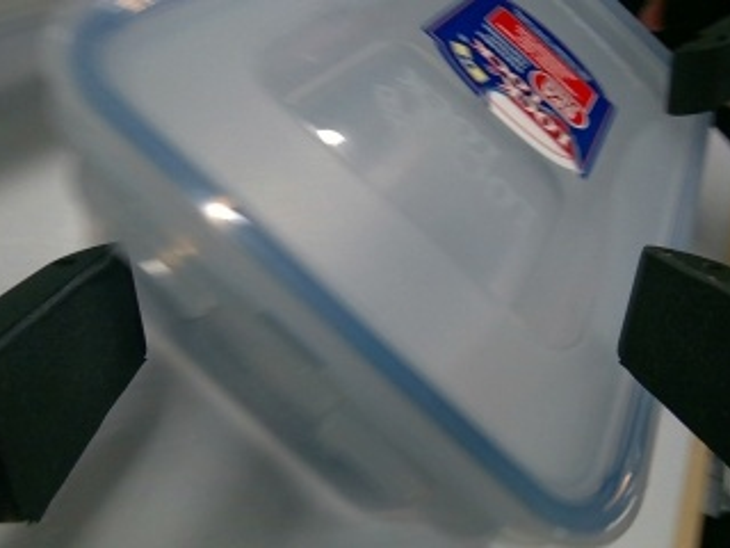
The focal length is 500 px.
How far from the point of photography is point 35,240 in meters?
0.122

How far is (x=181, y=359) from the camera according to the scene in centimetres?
12.6

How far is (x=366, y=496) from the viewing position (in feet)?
0.436

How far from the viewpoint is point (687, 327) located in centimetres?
7.9

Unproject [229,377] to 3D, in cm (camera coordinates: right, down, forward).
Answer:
(-3.6, 2.7, 13.0)

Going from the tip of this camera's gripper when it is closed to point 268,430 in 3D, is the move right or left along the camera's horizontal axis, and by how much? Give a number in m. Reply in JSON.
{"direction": "left", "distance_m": 0.031}

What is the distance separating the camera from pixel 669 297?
0.270 ft

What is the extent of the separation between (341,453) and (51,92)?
0.134 meters

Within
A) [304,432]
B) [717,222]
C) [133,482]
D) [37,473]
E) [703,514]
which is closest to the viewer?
[37,473]

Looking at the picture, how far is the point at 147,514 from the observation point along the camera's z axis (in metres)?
0.107

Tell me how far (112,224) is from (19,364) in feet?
0.271

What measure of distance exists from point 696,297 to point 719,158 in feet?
1.207

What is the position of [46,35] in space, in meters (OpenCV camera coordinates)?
(-0.099, -0.074, 0.149)

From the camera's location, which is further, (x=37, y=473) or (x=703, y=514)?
(x=703, y=514)

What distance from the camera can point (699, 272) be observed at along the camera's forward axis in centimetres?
7.8

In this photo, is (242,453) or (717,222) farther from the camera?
(717,222)

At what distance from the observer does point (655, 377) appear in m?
0.085

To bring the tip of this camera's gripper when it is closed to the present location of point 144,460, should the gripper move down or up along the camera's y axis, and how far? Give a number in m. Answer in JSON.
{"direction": "down", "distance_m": 0.041}

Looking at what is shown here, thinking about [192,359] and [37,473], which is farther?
[192,359]

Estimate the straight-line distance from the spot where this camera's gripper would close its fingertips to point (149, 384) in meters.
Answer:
0.064

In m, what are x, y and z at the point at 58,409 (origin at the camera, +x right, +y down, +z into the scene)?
(-0.042, 0.019, 0.067)

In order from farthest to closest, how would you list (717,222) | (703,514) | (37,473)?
(717,222) > (703,514) > (37,473)

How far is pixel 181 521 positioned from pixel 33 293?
69 mm

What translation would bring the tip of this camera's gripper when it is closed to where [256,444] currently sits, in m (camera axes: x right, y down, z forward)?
(-0.033, 0.041, 0.014)

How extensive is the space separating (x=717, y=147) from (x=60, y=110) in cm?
42.5

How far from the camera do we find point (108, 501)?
0.105 m
